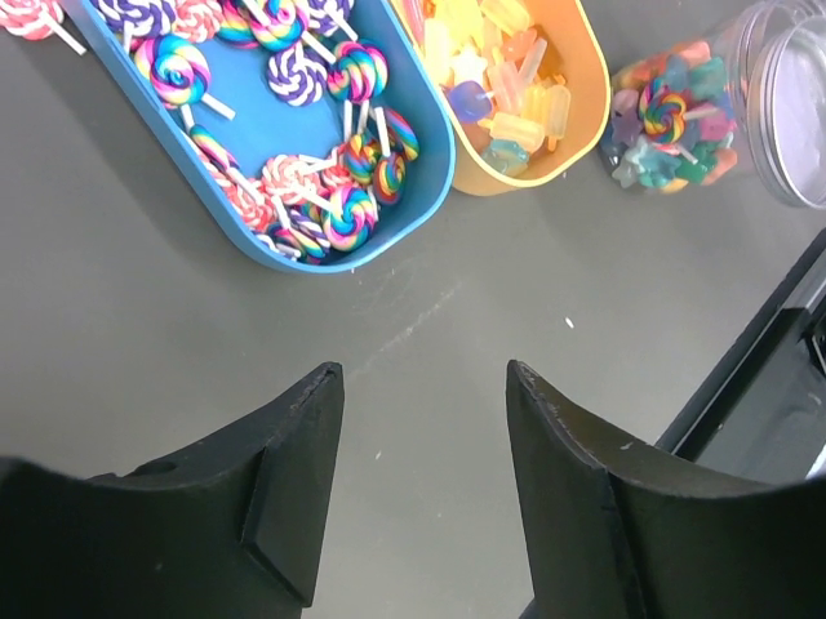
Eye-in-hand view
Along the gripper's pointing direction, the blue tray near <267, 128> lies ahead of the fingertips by 5 inches.
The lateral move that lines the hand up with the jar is 6 inches right.
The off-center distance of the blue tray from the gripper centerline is 3 inches left.
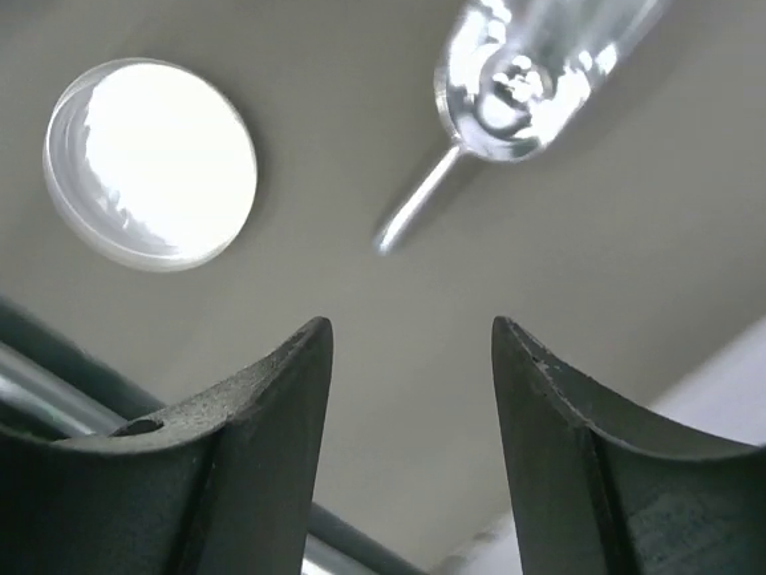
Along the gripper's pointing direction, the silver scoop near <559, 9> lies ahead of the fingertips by 6 inches.
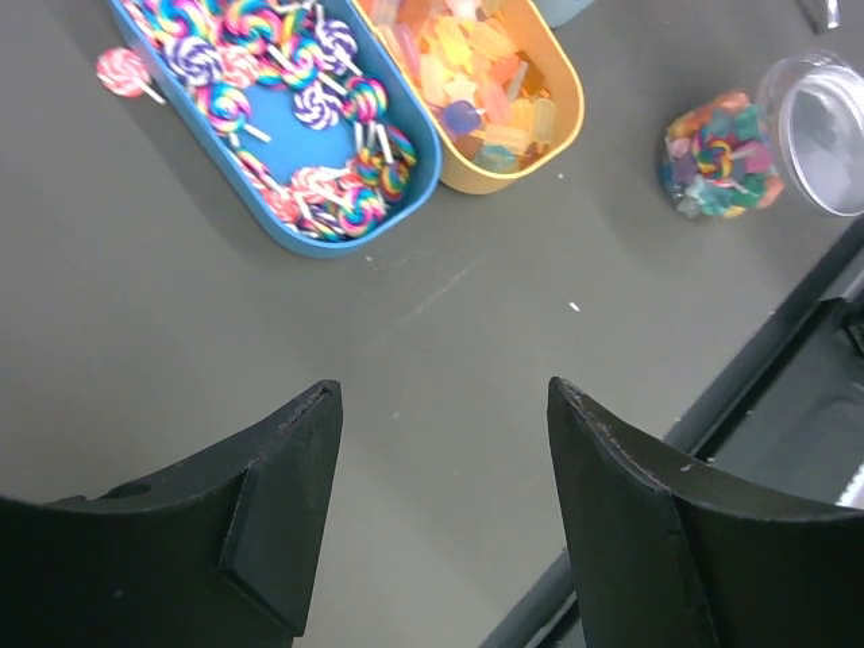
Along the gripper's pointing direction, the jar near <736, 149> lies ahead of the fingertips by 9 inches.
